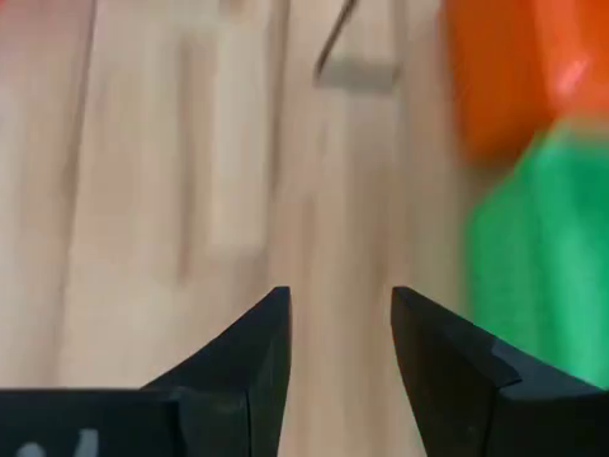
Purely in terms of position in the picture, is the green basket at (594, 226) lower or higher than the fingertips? higher
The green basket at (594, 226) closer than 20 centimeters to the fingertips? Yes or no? no
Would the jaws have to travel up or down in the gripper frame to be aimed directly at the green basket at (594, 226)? down
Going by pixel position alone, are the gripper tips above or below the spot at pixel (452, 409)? above
